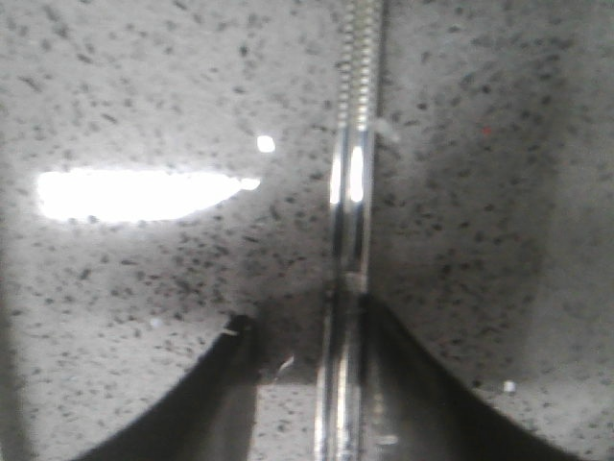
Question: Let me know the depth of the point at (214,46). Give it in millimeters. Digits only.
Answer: 105

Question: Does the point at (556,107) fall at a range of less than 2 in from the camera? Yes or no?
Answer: no

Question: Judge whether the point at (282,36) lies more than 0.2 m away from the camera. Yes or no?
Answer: no

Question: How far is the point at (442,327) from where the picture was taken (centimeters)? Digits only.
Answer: 12.3

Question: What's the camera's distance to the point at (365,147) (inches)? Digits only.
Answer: 4.3

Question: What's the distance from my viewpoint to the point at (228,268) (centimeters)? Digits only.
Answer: 12.0

